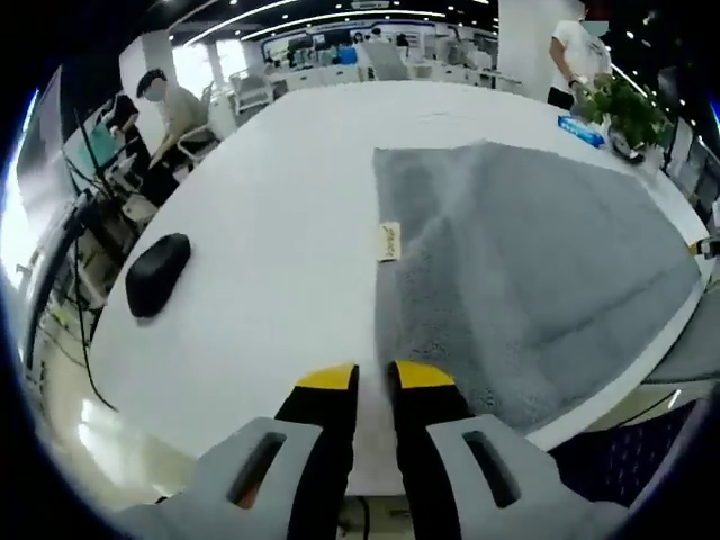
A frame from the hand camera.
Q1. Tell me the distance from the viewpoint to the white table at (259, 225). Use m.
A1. 0.212 m.

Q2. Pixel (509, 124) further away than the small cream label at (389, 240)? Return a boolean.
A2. True

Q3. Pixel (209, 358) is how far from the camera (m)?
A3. 0.129 m.

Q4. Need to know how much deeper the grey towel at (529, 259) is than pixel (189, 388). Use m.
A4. 0.050 m.

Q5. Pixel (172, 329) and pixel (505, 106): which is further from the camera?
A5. Pixel (505, 106).

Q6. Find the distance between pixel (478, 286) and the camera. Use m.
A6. 0.153 m.

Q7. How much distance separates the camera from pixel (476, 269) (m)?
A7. 0.162 m.

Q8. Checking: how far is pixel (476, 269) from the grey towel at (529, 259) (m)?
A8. 0.053 m.

